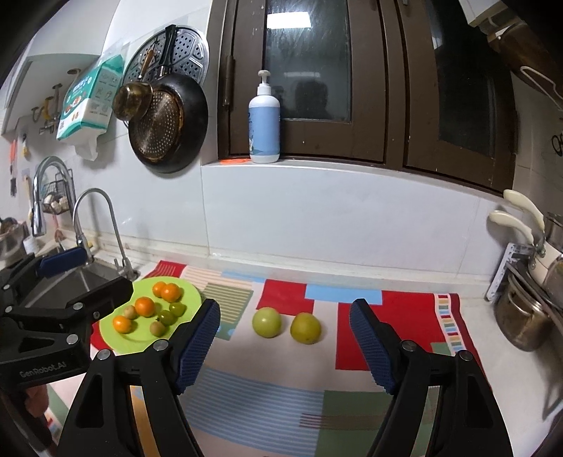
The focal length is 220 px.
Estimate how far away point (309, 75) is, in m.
0.35
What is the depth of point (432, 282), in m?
0.39
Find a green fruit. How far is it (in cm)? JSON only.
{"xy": [267, 322], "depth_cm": 31.7}
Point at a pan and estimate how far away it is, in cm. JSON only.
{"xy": [168, 123], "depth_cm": 32.7}
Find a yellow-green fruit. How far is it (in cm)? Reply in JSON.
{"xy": [305, 328], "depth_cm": 29.9}
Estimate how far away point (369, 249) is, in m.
0.41
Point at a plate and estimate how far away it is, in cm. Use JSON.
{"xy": [140, 333], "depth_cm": 29.5}
